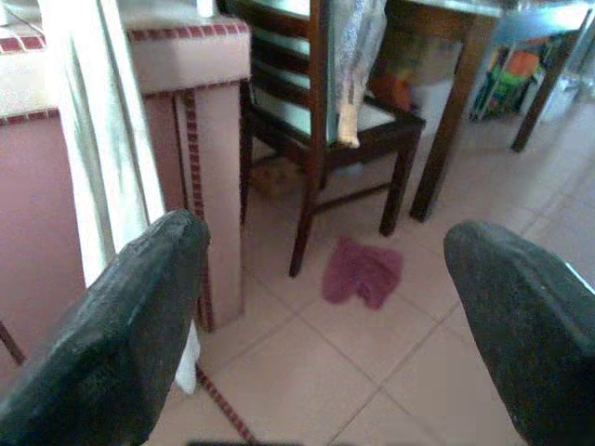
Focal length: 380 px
Q: Tell me which of point (26, 268) and point (310, 316) is more distant from the lens. Tell me briefly.
A: Comparing point (310, 316) and point (26, 268), the more distant object is point (310, 316).
Q: From the camera, how far is point (237, 242)? Tell me briefly.
A: Looking through the camera, point (237, 242) is about 849 millimeters away.
Q: how far away is point (237, 242) from point (81, 223)
Tell me briefly.
A: Point (237, 242) lies at a distance from point (81, 223) of about 379 millimeters.
Q: Which one is closer to the lens, point (349, 326) or point (515, 398), in this image? Tell me briefly.
A: Of point (349, 326) and point (515, 398), the shallower in depth is point (515, 398).
Q: How much distance lies between point (349, 326) and point (310, 316), point to point? Tell me briefly.
A: The real-world distance between point (349, 326) and point (310, 316) is approximately 109 millimeters.
Q: Depth to point (506, 261), please. Tell me briefly.
A: Point (506, 261) is at a depth of 75 millimeters.
Q: Guess how far point (81, 223) is from the lens. Tell me briefly.
A: From the viewpoint of this photo, point (81, 223) is 509 millimeters away.
